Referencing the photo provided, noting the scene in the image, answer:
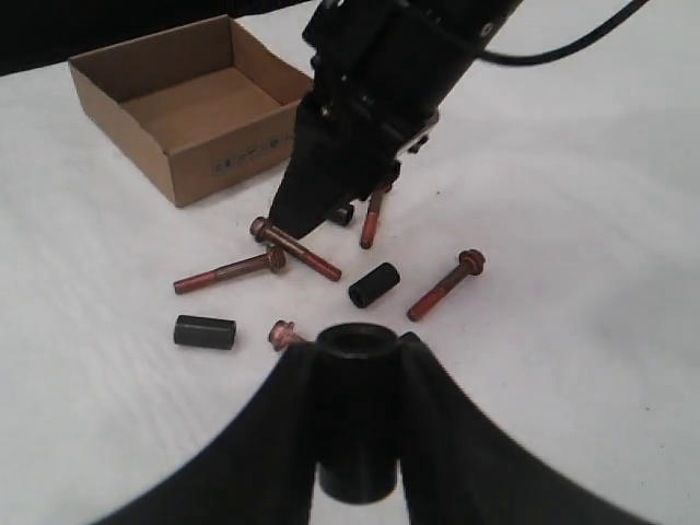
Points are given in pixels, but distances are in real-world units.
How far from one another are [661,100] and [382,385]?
616 millimetres

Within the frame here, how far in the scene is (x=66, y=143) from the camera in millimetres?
433

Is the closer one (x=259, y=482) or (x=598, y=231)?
(x=259, y=482)

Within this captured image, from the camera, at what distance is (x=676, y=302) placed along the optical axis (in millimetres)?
395

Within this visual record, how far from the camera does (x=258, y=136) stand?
40.7 cm

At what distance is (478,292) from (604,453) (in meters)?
0.122

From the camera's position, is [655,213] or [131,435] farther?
[655,213]

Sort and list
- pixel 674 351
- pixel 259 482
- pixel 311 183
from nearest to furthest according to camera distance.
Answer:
1. pixel 259 482
2. pixel 311 183
3. pixel 674 351

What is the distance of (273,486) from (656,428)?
0.332 m

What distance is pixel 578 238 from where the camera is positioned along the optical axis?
1.406 feet

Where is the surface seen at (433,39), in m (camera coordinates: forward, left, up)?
(0.218, -0.033, 0.080)

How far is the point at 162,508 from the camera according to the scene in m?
0.062

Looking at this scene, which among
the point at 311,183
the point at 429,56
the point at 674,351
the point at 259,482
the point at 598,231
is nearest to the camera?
the point at 259,482

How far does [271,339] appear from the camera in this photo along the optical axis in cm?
32.4

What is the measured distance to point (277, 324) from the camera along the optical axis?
1.069 feet

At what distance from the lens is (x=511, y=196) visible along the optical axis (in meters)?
0.454

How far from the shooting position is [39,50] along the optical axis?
1.663 ft

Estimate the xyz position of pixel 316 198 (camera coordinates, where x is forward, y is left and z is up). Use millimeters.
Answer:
(277, 18, 21)

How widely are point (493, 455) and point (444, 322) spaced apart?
0.289 m

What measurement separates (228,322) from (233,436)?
0.824 ft

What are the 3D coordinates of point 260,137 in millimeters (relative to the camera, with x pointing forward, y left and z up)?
(410, 68, 77)

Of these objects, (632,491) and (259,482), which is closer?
(259,482)

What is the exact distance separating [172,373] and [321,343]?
0.766ft
